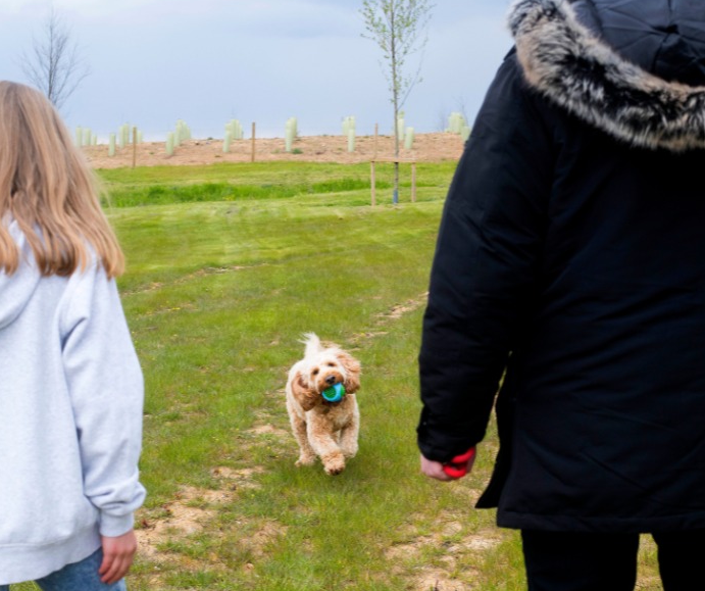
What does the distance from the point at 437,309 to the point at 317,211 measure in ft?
82.7

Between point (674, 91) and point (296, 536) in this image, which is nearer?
point (674, 91)

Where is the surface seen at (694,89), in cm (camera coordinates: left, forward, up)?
(-75, 229, 45)

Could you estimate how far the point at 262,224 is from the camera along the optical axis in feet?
82.6

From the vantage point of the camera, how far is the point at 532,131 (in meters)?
2.35

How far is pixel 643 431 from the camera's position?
2340mm

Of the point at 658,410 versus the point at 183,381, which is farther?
the point at 183,381

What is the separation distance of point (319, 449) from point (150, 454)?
1.43 metres

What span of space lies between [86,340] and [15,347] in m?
0.17

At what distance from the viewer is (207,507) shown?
246 inches

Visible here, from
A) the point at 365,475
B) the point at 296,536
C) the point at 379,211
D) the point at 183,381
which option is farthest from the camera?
the point at 379,211

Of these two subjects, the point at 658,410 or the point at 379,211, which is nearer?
the point at 658,410

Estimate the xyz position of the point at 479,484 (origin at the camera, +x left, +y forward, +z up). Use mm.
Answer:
(-818, 6746, -1221)

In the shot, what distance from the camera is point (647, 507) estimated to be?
2.34 metres

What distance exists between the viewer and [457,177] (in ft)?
8.02

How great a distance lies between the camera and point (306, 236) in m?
22.4

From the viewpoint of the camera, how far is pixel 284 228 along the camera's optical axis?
79.1ft

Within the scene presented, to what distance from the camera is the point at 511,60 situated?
2.44 metres

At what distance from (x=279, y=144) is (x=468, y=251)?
5129cm

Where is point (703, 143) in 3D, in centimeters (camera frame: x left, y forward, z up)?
(-77, 229, 33)

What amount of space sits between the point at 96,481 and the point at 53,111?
0.97 meters

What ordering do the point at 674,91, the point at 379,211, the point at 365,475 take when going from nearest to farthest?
the point at 674,91 → the point at 365,475 → the point at 379,211

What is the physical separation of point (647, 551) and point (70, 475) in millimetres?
3769
